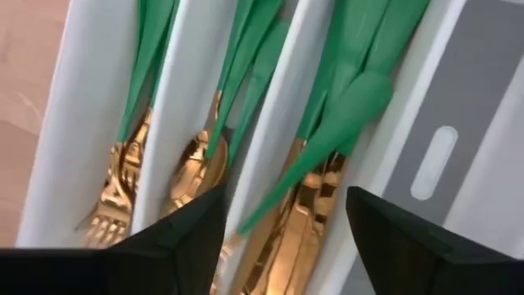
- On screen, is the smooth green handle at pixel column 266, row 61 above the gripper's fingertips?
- yes
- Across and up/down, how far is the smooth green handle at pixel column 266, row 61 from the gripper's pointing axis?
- 0.9 cm left / 4.9 cm up
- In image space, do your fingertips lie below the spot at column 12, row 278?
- no
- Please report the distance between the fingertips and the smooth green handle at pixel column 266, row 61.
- around 8.4 cm
